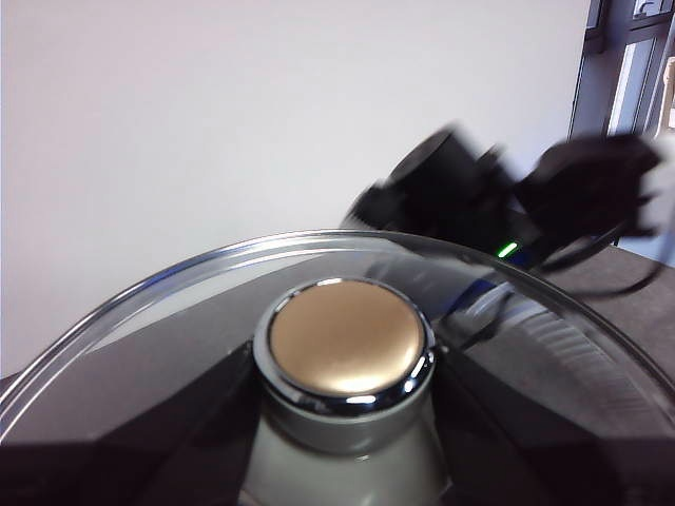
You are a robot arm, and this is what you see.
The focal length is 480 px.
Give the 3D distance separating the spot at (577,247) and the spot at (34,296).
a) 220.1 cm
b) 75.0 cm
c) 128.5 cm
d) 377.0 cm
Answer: b
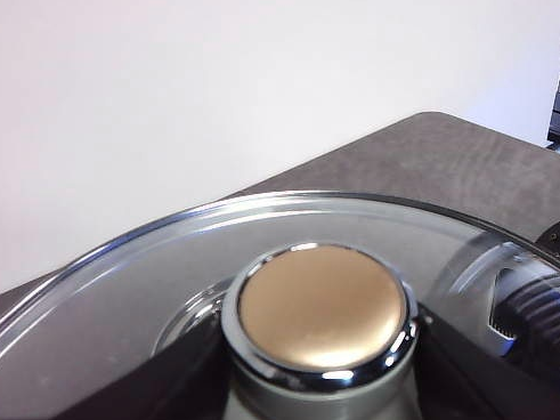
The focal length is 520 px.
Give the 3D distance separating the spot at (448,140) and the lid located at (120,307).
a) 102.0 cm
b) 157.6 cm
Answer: a
